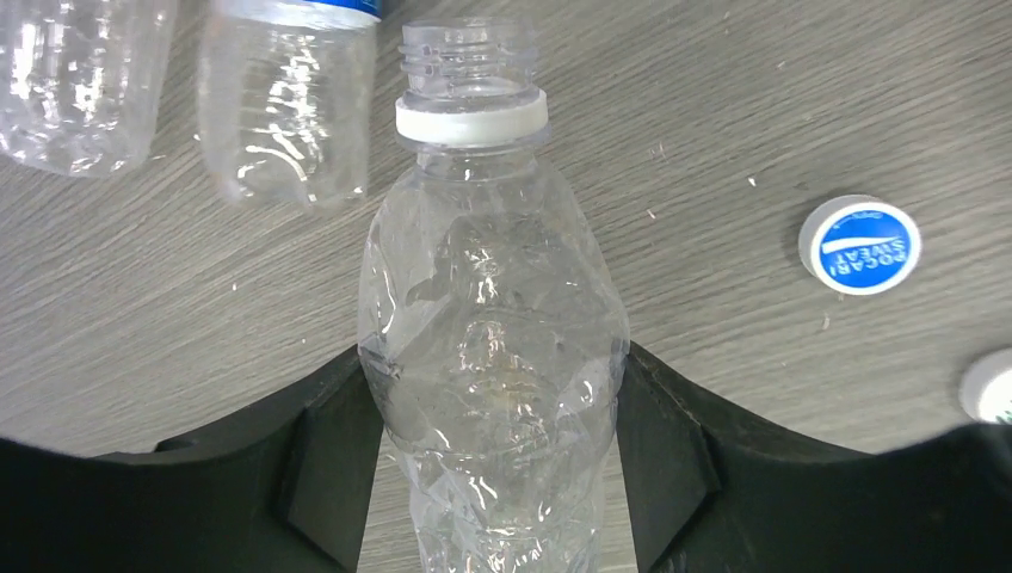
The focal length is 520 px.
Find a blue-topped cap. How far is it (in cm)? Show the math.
Location: (858, 239)
Endpoints: (837, 290), (881, 202)
Size in the image = sqrt((881 - 837)^2 + (290 - 202)^2) = 98 px
Actual size ≈ 2.9 cm
Depth = focal length * actual size / size in the image = 520 * 2.9 / 98 = 15.4 cm
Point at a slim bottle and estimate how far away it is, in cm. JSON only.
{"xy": [493, 321], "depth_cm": 10.4}
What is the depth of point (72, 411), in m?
0.329
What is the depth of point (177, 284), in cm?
27.0
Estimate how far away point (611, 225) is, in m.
0.193
